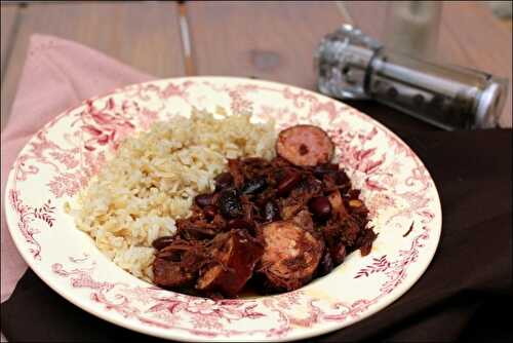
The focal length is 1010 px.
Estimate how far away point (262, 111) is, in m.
0.659
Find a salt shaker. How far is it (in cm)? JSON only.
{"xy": [407, 82], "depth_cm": 71.6}
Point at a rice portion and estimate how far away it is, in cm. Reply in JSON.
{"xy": [162, 181], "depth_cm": 57.1}
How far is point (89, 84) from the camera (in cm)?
72.7
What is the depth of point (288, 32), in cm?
87.9
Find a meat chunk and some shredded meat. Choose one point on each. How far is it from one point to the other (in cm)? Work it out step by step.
Meat chunk: at (289, 255), depth ≈ 52.5 cm
Shredded meat: at (268, 224), depth ≈ 53.7 cm
Difference across the image ≈ 1.9 cm
Depth difference = 53.7 − 52.5 = 1.2 cm
Straight-line distance = √(difference across the image² + depth difference²) = √(1.9² + 1.2²) = 2.2 cm
